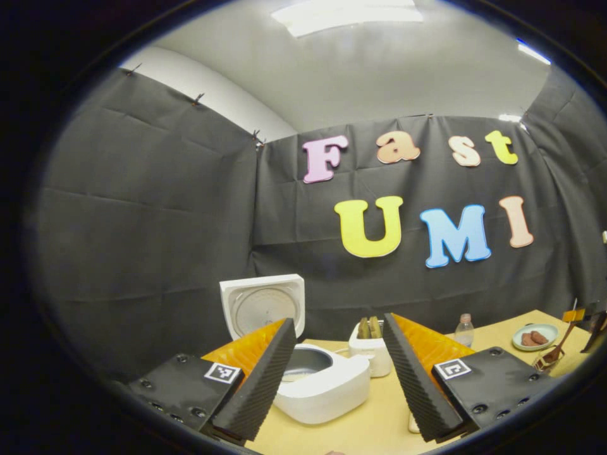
Is the spot at (438, 262) in front of the spot at (306, 177), as seen from the camera?
=> Yes
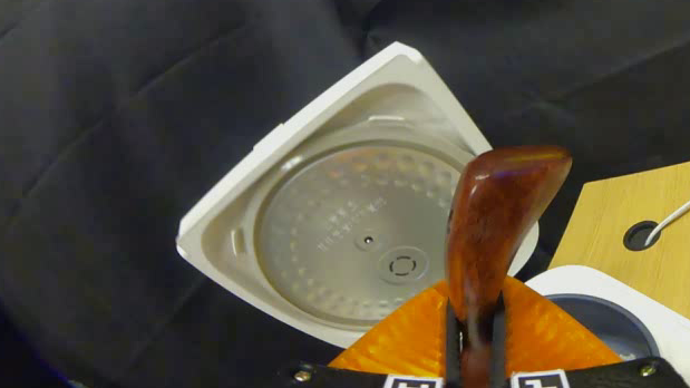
Is the spot at (527, 172) in front of the spot at (223, 195), as seen from the camera?
=> Yes
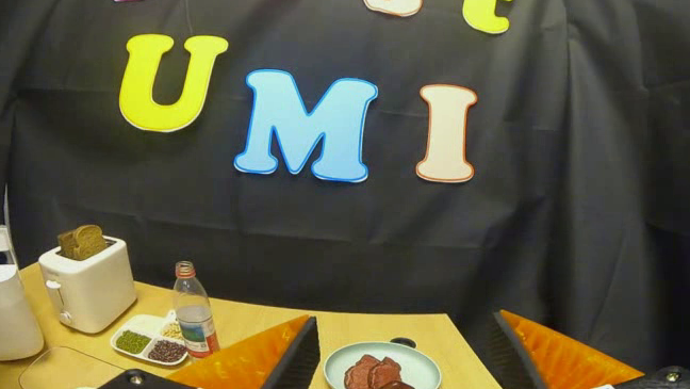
Is the spot at (427, 30) in front of the spot at (617, 297), as seen from the camera?
=> No
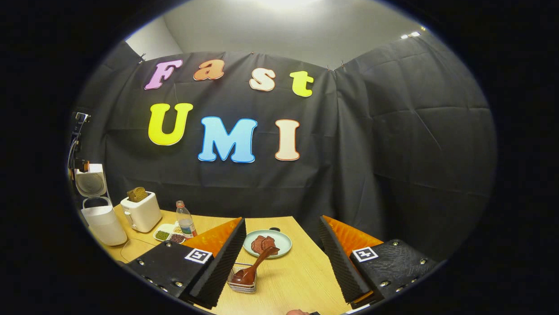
Is the spot at (377, 120) in front of the spot at (400, 192), as seen from the camera?
=> No
